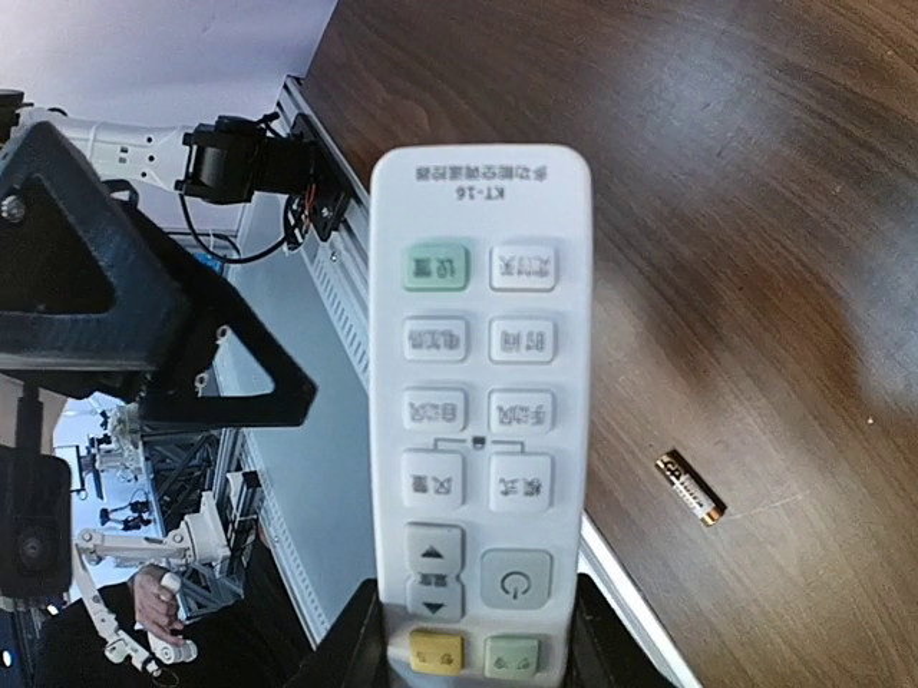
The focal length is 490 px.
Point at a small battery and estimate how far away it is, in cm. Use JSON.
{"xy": [706, 505], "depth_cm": 20.8}
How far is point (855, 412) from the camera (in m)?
0.159
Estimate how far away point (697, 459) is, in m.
0.216
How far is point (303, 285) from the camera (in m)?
0.536
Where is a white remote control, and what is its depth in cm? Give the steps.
Pixel: (482, 228)
Edge pixels: (370, 416), (588, 416)
Apparent span = 588 − 370 = 218 px
Real span ≈ 3.3 cm
Distance from the camera = focal length × real span / apparent span = 490 × 3.3 / 218 = 7.4 cm
